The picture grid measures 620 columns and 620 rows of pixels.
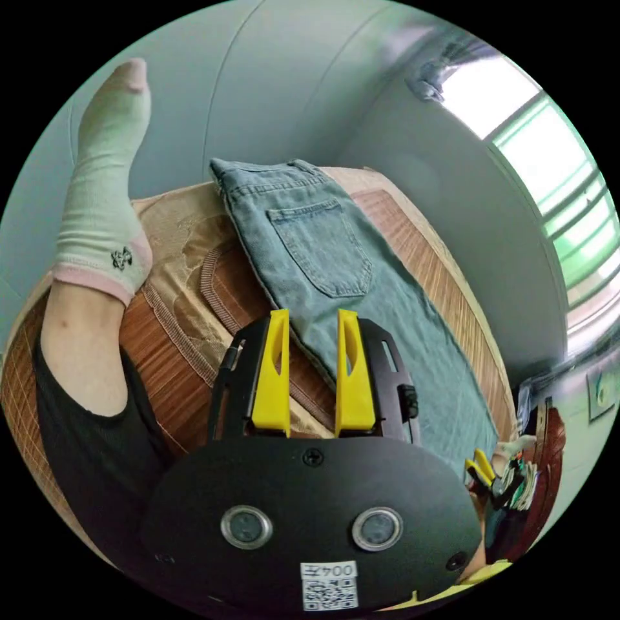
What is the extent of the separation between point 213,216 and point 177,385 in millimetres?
225

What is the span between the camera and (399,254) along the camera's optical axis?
429 mm

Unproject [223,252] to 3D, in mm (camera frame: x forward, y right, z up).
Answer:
(213, -114, 81)

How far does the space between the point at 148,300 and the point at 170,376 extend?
0.299 ft

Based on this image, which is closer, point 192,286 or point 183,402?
point 183,402

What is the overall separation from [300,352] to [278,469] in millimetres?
178

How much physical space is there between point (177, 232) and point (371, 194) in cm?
54.5

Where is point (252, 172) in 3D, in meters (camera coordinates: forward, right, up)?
(0.221, -0.091, 0.220)

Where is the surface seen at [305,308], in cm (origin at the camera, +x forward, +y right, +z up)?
(22.2, -0.7, 0.8)

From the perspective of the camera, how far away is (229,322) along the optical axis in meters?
0.194

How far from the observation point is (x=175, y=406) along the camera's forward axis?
0.470 ft

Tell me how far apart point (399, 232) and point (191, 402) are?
61.4 cm

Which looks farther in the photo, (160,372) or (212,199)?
(212,199)

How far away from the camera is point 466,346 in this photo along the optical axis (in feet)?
1.532

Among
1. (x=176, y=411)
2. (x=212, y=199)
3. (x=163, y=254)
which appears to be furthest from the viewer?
(x=212, y=199)

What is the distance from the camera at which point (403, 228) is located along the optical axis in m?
0.510

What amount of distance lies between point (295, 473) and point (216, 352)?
168 mm

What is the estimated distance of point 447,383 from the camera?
1.117 ft

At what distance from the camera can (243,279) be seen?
0.215m

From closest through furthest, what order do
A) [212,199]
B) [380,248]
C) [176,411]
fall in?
[176,411] < [212,199] < [380,248]

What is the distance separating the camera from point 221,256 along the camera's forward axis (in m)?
0.211

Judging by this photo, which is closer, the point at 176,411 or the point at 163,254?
the point at 176,411

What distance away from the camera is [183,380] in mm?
156
